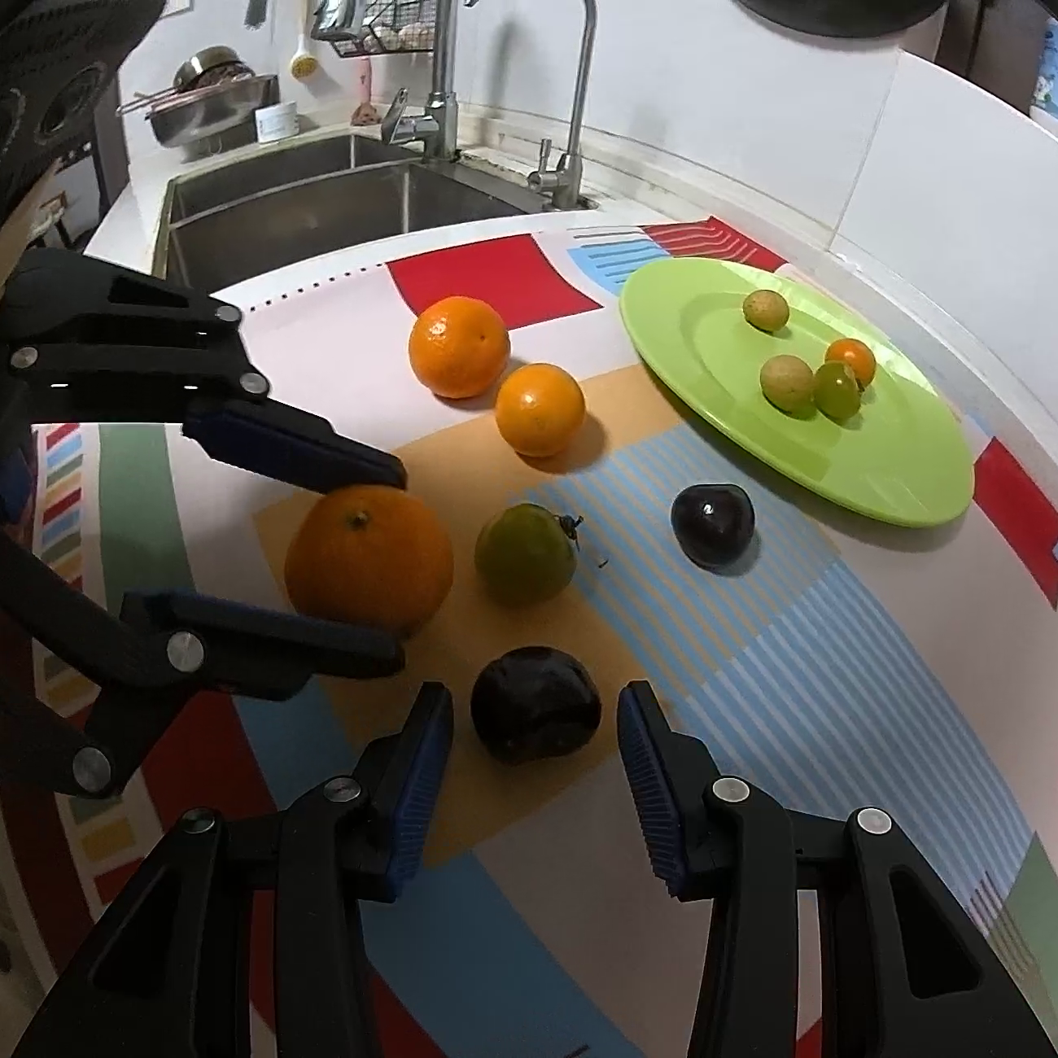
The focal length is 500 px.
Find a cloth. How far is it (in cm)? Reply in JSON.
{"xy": [894, 652], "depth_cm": 14.9}
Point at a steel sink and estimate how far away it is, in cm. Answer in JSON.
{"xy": [300, 196], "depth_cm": 44.3}
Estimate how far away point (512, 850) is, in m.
0.109
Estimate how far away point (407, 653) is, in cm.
13.4
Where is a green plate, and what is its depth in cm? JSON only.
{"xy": [894, 489], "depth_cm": 17.6}
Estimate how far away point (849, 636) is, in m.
0.151
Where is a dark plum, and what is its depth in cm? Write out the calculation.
Pixel: (536, 705)
Opposite edges: (470, 714), (599, 692)
Apparent size = sqrt((599 - 470)^2 + (714 - 692)^2) = 131 px
Real size: about 3.0 cm
Depth = focal length * real size / apparent size = 500 * 3.0 / 131 = 11.5 cm
